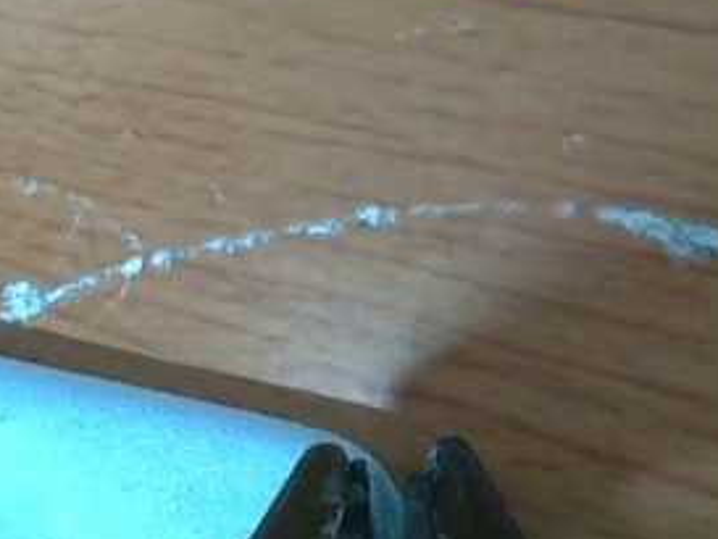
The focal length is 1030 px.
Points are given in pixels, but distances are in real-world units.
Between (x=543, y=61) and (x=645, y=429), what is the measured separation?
0.033m

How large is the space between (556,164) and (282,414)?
39 millimetres

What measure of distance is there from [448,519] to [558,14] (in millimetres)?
42

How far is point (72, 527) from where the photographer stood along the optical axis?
11.8cm

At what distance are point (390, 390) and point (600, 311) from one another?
0.022 metres

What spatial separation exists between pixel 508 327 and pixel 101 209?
0.047 meters

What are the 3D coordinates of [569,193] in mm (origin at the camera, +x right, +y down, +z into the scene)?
(18, -7, 89)

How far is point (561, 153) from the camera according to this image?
8.9cm

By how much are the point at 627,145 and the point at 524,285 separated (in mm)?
16

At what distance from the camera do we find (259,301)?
106 mm

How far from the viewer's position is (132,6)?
105 millimetres

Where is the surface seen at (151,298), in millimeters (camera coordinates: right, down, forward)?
(-22, 3, 112)

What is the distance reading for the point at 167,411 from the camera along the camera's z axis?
0.365ft

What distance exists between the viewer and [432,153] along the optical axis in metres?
0.094

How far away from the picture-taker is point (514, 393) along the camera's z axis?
0.096 m

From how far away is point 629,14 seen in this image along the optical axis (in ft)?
0.275

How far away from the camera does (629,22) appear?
8.4cm

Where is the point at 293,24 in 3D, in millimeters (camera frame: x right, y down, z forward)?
(-6, -24, 98)
